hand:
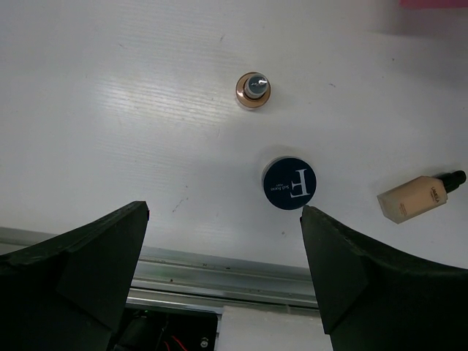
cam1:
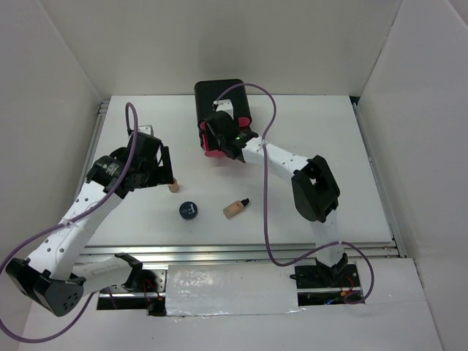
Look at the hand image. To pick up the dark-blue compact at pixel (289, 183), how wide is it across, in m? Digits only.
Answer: 0.064
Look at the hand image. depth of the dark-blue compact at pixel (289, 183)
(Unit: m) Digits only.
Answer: 0.338
